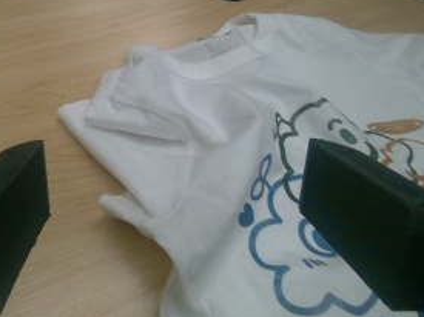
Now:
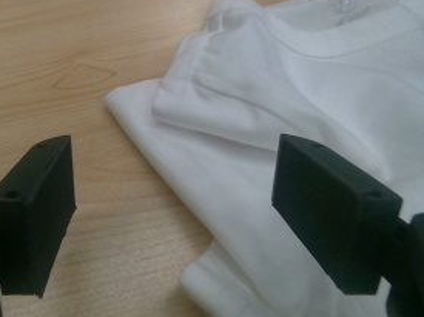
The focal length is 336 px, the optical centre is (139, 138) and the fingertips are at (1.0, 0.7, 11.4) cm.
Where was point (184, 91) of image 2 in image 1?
[104, 105]
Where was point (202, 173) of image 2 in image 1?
[119, 153]
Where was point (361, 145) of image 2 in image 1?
[212, 129]
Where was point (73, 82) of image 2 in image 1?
[35, 103]
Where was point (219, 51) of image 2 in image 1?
[125, 80]
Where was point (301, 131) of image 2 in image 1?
[174, 124]
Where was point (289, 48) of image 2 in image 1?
[177, 75]
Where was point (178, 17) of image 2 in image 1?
[107, 58]
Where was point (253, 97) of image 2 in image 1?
[145, 106]
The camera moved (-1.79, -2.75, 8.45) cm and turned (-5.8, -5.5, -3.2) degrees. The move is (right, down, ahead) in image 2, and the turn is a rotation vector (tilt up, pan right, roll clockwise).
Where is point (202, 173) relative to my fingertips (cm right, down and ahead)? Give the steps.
In image 1: (119, 153)
Lens distortion: small
With the camera's turn undone = (119, 153) rotated by (5.8, 5.5, 3.2) degrees = (151, 119)
Disparity in y = 119 - 173 = -54 px
Pixels from centre = 119 - 138 = -19 px
Depth = (focal length * move down - pixels from centre * move ahead) / disparity = (336 * (-2.75) - (-19) * 8.45) / (-54) = (-924 - (-160.55)) / (-54) = -763.45 / (-54) = 14.1 cm
Right of the camera = (x - centre x) * depth / focal length = (202 - 139) * 14.1 / 336 = 2.6 cm
Down from the camera = (y - centre y) * depth / focal length = (173 - 138) * 14.1 / 336 = 1.5 cm
Offset = (right, down, depth) - fingertips = (2.6, 1.5, 14.1) - (1.0, 0.7, 11.4) = (1.6, 0.8, 2.7) cm
Between the fingers? no
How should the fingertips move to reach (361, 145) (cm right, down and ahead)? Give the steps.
In image 1: (212, 129)
Lens distortion: small
With the camera's turn undone = (212, 129) rotated by (5.8, 5.5, 3.2) degrees = (249, 99)
Disparity in x = 249 - 361 = -112 px
Pixels from centre = 249 - 139 = 110 px
Depth = (focal length * move right - pixels from centre * move ahead) / disparity = (336 * (-1.79) - 110 * 8.45) / (-112) = (-601.44 - 929.5) / (-112) = -1530.94 / (-112) = 13.7 cm
Right of the camera = (x - centre x) * depth / focal length = (361 - 139) * 13.7 / 336 = 9.1 cm
Down from the camera = (y - centre y) * depth / focal length = (145 - 138) * 13.7 / 336 = 0.3 cm
Offset = (right, down, depth) - fingertips = (9.1, 0.3, 13.7) - (1.0, 0.7, 11.4) = (8.1, -0.4, 2.3) cm
Between the fingers? no
